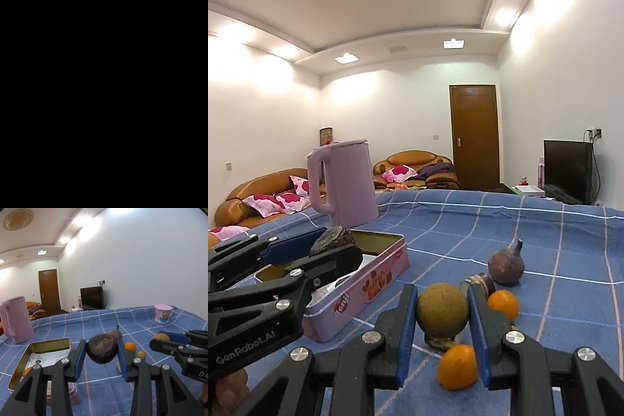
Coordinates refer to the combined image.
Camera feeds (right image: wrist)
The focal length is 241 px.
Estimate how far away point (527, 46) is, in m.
2.215
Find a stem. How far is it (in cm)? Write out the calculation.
Location: (506, 267)
Opposite edges: (487, 263), (523, 261)
Size in the image = √((523 − 487)² + (263 − 261)²) = 36 px
Physical size ≈ 4.7 cm
Distance from the camera = focal length × physical size / size in the image = 241 × 4.7 / 36 = 31.5 cm
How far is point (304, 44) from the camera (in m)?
2.522
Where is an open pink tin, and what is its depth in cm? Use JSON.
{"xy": [375, 279], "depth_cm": 29.5}
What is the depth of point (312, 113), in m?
3.775
